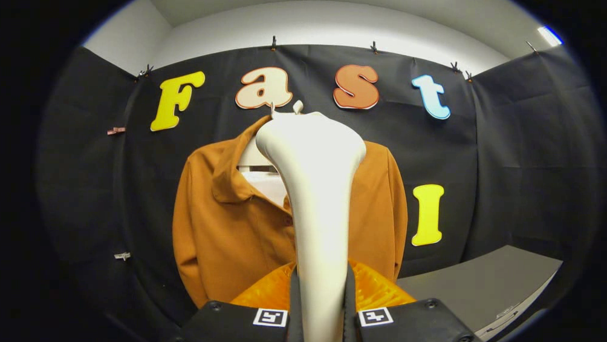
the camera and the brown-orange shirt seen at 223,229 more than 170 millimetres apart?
yes
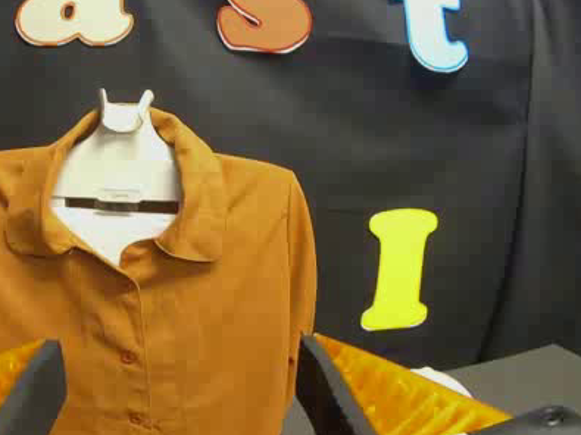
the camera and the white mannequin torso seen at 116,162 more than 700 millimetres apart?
no
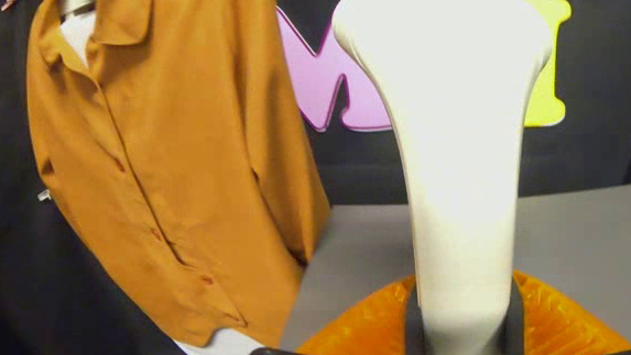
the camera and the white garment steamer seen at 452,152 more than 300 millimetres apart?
no
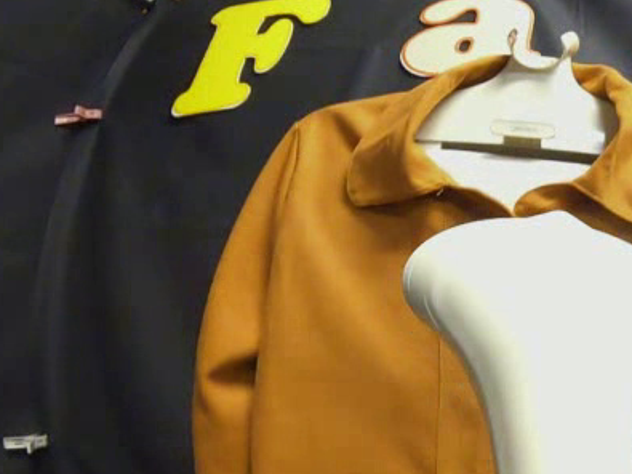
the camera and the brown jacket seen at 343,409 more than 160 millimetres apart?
yes
